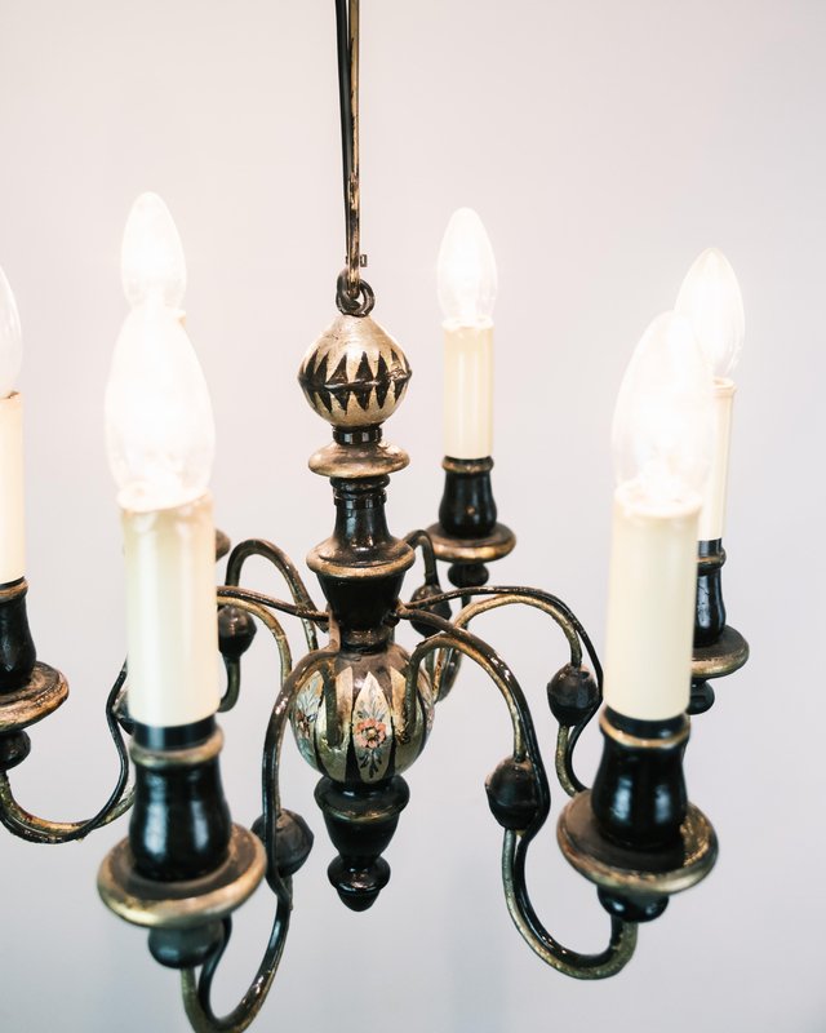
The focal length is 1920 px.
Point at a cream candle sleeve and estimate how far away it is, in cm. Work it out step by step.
Location: (172, 613)
Opposite edges: (169, 510), (172, 725)
Size in the image = √((172 − 169)² + (725 − 510)²) = 215 px
Real size ≈ 7.1 cm
Depth = focal length × real size / size in the image = 1920 × 7.1 / 215 = 63.4 cm
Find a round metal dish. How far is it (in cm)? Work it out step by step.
Location: (186, 892)
Opposite edges: (102, 899), (263, 873)
Size in the image = √((263 − 102)² + (899 − 873)²) = 163 px
Real size ≈ 5.5 cm
Depth = focal length × real size / size in the image = 1920 × 5.5 / 163 = 64.8 cm
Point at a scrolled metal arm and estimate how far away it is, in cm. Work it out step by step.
Location: (543, 805)
Opposite edges: (448, 621), (587, 978)
Size in the image = √((587 − 448)² + (978 − 621)²) = 383 px
Real size ≈ 14.8 cm
Depth = focal length × real size / size in the image = 1920 × 14.8 / 383 = 74.2 cm
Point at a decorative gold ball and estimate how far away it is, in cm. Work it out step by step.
Location: (363, 717)
Opposite edges: (301, 752), (429, 679)
Size in the image = √((429 − 301)² + (752 − 679)²) = 147 px
Real size ≈ 6.3 cm
Depth = focal length × real size / size in the image = 1920 × 6.3 / 147 = 82.3 cm
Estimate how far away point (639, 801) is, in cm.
67.5
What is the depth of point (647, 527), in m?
0.641
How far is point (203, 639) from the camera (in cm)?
64.1
